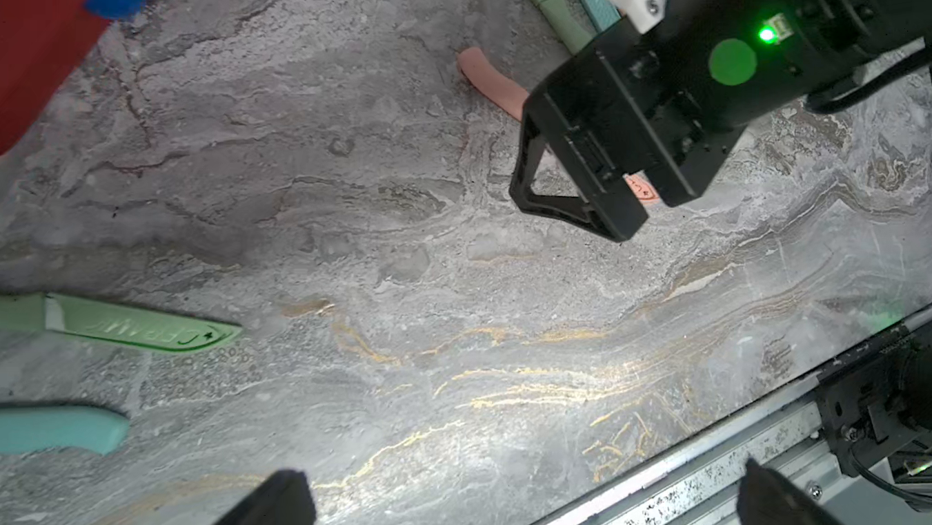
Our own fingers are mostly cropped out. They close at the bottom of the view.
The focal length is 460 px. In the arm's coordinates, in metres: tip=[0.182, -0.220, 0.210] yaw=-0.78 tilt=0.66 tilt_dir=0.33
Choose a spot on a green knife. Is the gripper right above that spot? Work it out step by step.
Green knife: at (16, 311)
Going straight down, the gripper lands at: (422, 362)
Offset right in the picture ≈ -0.193 m
Offset up in the picture ≈ 0.030 m
Picture right, in the arm's axes = (cos(yaw), sin(yaw)) = (cos(-0.78), sin(-0.78)) = (0.711, -0.703)
Picture up, in the arm's axes = (-sin(yaw), cos(yaw)) = (0.703, 0.711)
Move = offset right · picture right + offset up · picture up = -0.193 · (0.711, -0.703) + 0.030 · (0.703, 0.711) = (-0.116, 0.157) m
Target = tip + move = (0.182, -0.220) + (-0.116, 0.157) = (0.066, -0.063) m
Length of the move = √((-0.116)² + 0.157²) = 0.195 m
Lined up (within 0.02 m)? 0.195 ≥ 0.02, so no
